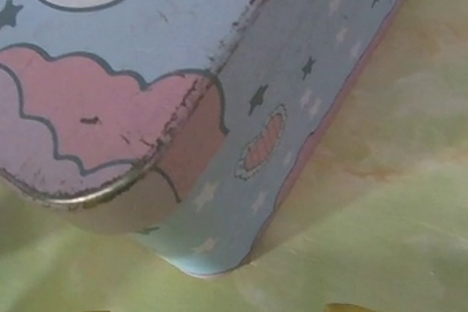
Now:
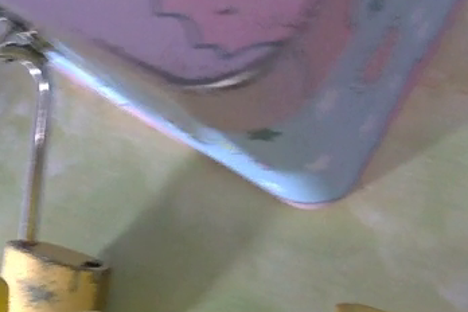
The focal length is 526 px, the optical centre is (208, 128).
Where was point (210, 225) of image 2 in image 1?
[99, 295]
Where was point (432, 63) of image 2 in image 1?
[323, 140]
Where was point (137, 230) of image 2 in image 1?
[25, 298]
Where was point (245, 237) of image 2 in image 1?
[134, 309]
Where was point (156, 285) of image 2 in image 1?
out of view
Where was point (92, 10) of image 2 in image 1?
out of view
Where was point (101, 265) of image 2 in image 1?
out of view
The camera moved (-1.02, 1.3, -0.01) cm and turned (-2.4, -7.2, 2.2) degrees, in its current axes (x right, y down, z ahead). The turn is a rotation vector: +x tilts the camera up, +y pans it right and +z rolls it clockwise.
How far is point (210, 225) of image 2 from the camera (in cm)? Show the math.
Same point in image 1: (99, 295)
Lens distortion: small
Without the rotation = (99, 295) rotated by (2.4, 7.2, -2.2) degrees = (173, 271)
Disparity in y = 271 - 225 = 46 px
Pixels from centre = 271 - 128 = 143 px
Depth = (focal length × move down - pixels from centre × move ahead) / disparity = (526 × 1.3 - 143 × (-0.01)) / 46 = (683.8 - (-1.43)) / 46 = 685.23 / 46 = 14.9 cm
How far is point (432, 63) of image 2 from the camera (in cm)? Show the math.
Same point in image 1: (323, 140)
Lens distortion: small
Without the rotation = (323, 140) rotated by (2.4, 7.2, -2.2) degrees = (395, 112)
Disparity in y = 112 - 63 = 49 px
Pixels from centre = 112 - 128 = -16 px
Depth = (focal length × move down - pixels from centre × move ahead) / disparity = (526 × 1.3 - (-16) × (-0.01)) / 49 = (683.8 - 0.16) / 49 = 683.64 / 49 = 14.0 cm
